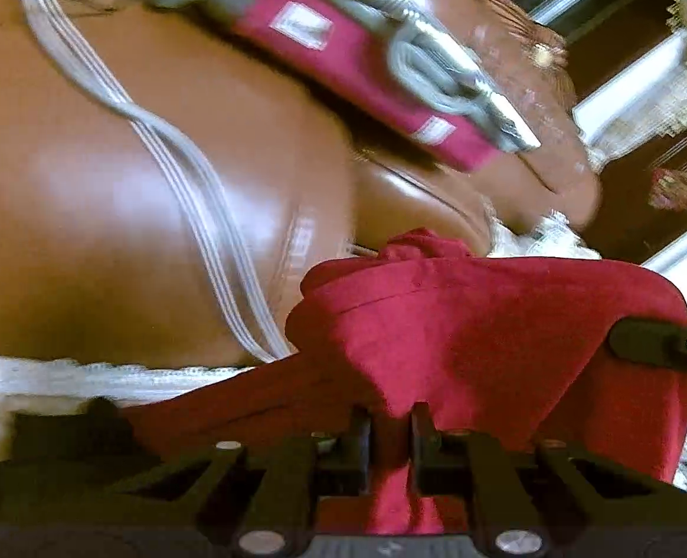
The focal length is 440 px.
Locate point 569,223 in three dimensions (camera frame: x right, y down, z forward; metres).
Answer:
(1.134, -0.294, 1.998)

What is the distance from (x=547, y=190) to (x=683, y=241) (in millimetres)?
1497

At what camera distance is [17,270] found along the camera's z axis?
24.2 centimetres

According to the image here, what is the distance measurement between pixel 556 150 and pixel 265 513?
77.49 inches

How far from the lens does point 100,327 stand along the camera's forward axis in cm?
29.8

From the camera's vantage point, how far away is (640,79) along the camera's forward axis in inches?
86.61

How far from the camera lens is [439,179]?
0.684 m

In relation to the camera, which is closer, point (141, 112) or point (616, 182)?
point (141, 112)

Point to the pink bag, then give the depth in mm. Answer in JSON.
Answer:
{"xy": [340, 52], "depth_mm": 397}

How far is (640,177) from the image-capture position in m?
2.704

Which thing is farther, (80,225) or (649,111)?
(649,111)

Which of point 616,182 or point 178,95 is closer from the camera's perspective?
point 178,95

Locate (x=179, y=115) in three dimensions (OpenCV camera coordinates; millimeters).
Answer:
(-131, -128, 312)

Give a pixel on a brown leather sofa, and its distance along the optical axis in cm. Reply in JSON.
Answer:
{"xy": [62, 181], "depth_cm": 25.5}

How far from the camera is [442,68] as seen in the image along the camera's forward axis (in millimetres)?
434

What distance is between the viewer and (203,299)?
0.349 meters

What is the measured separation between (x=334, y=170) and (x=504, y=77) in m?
1.234

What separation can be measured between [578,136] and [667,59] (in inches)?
49.85

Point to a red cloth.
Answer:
(481, 335)

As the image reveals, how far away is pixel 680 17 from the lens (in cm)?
174.2
